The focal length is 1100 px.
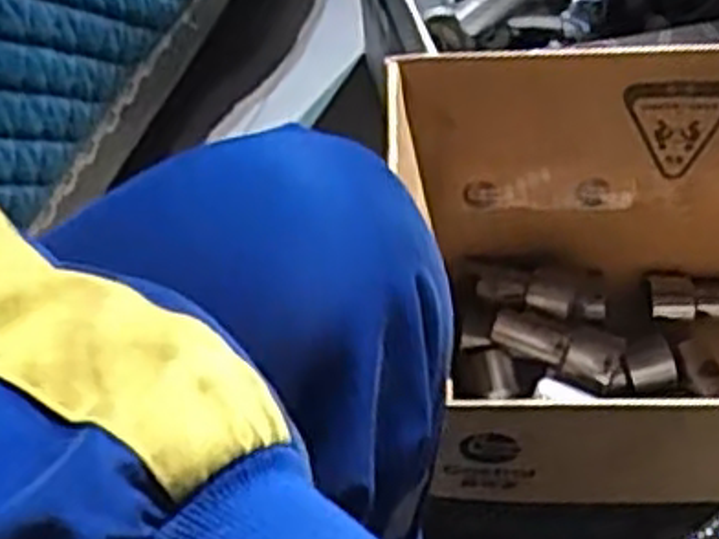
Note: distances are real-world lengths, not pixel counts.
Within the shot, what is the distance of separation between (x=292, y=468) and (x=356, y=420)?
84mm

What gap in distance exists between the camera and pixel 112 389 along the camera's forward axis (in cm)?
25.5

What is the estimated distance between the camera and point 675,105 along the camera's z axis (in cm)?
67.0

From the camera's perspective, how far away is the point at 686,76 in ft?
2.152

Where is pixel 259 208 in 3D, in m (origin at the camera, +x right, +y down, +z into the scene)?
(-0.032, -0.020, 0.366)

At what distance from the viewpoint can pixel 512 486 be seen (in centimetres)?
59.4

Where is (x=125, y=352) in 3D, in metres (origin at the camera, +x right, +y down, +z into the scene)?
(-0.054, 0.019, 0.262)

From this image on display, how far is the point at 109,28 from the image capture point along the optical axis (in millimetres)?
784

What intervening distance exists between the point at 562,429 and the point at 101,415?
1.110 ft

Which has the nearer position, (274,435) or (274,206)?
(274,435)

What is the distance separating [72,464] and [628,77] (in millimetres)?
500

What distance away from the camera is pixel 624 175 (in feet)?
2.348

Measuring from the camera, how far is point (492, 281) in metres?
0.828

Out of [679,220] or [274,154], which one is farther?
[679,220]

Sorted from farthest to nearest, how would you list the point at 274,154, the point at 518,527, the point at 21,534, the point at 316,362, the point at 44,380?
the point at 518,527 → the point at 274,154 → the point at 316,362 → the point at 44,380 → the point at 21,534

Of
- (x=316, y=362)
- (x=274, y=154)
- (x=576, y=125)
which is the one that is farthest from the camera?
(x=576, y=125)

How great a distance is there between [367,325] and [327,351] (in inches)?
0.64

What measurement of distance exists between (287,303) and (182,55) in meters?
0.569

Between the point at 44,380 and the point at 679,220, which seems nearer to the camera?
the point at 44,380

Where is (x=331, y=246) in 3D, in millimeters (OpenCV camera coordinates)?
(-9, -7, 354)

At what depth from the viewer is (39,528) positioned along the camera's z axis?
23.3 cm

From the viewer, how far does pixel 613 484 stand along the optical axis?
1.904ft
